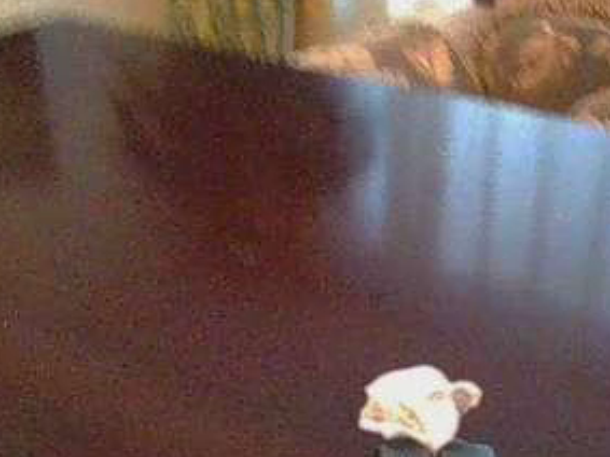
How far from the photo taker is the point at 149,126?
51.5 centimetres

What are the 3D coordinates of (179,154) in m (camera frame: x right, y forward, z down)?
(-0.068, 0.476, -0.041)

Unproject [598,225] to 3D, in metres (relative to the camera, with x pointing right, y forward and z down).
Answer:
(0.139, 0.388, -0.002)

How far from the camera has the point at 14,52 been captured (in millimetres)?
658

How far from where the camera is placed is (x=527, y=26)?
4.929ft

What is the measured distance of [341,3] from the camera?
2.74 m

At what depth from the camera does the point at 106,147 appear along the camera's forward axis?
1.600 ft

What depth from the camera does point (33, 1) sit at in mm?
2544

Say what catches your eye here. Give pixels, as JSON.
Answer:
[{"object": "crumpled white paper wad", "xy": [419, 404]}]

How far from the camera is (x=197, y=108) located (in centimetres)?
54.2

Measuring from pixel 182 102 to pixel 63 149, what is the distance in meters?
0.10

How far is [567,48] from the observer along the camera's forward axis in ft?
4.76
